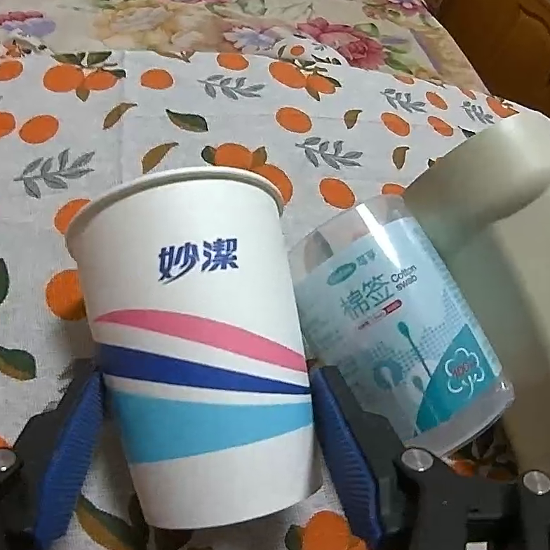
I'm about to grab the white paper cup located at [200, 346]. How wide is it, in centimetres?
5
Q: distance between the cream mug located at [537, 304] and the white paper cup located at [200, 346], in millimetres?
114
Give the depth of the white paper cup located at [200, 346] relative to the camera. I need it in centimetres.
9
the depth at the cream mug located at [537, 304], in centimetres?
11
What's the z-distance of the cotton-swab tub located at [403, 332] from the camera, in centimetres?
11
